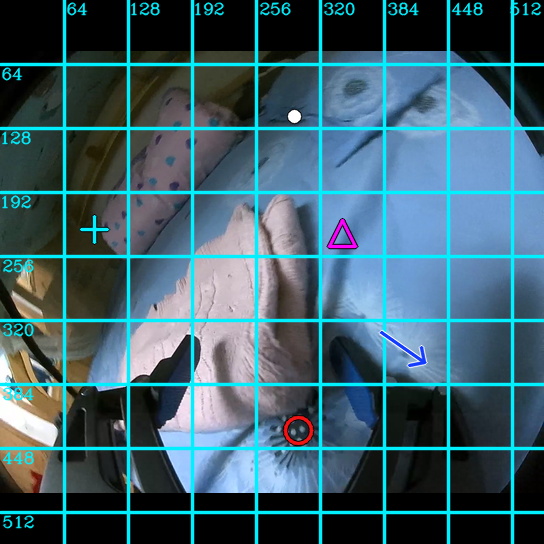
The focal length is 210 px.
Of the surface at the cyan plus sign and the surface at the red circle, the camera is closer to the surface at the red circle.
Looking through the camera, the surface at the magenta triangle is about 0.140 m away.
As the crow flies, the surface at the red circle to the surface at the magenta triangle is 0.134 m.
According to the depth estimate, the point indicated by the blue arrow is 0.068 m from the camera.
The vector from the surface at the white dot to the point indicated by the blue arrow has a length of 0.451 m.
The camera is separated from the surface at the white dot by 0.320 m.
